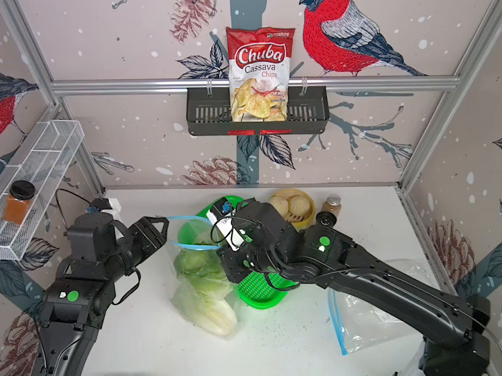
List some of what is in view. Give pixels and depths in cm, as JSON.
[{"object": "green plastic basket", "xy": [258, 290], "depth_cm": 95.4}, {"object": "black hanging wire basket", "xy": [209, 109], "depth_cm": 96.7}, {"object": "black lid spice shaker", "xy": [324, 218], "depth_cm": 98.2}, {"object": "white wire shelf", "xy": [43, 161], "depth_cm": 87.2}, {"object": "red Chuba chips bag", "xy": [258, 58], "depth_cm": 86.7}, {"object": "orange spice jar black lid", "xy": [17, 206], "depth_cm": 68.1}]
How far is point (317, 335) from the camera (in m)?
0.869
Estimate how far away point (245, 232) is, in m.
0.483
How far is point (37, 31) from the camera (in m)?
0.849
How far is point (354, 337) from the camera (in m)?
0.844
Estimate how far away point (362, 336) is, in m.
0.842
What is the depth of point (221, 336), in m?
0.839
